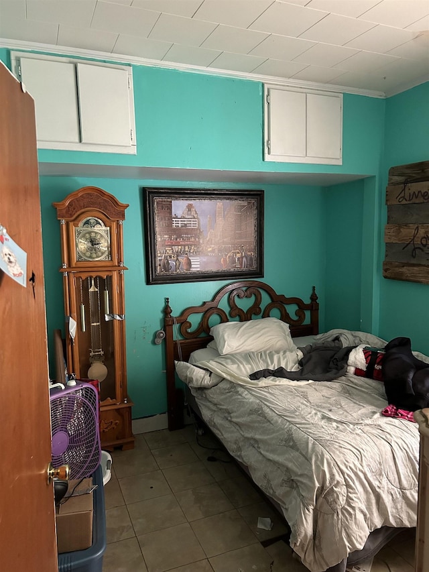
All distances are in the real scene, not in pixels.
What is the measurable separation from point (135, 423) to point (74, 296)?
1.19m

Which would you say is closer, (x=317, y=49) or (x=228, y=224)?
(x=317, y=49)

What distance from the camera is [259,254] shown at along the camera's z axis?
3.58 metres

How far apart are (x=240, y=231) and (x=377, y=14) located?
180 centimetres

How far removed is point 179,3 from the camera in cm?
190

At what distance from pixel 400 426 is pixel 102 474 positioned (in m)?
1.50

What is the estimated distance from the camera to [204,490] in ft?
8.44

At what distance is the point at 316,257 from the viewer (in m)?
3.85

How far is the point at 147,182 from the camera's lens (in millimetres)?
3168

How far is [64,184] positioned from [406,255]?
2.53 m

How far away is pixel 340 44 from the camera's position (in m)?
2.35

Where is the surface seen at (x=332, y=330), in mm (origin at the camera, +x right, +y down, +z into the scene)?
(985, 368, 3443)

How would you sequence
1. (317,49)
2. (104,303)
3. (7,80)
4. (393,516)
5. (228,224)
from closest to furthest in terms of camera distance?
1. (7,80)
2. (393,516)
3. (317,49)
4. (104,303)
5. (228,224)

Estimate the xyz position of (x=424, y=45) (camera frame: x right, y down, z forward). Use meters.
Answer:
(1.21, -1.38, 2.38)

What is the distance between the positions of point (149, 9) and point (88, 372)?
222cm

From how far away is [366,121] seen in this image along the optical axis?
316 centimetres

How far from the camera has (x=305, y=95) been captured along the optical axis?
2.96 meters

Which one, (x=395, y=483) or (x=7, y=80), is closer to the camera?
(x=7, y=80)

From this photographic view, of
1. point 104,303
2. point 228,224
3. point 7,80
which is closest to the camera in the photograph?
point 7,80

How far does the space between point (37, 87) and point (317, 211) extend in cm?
249

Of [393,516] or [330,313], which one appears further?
[330,313]

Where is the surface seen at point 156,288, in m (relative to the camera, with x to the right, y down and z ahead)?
(-0.46, 0.02, 3.28)

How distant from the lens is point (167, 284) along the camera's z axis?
3307 millimetres
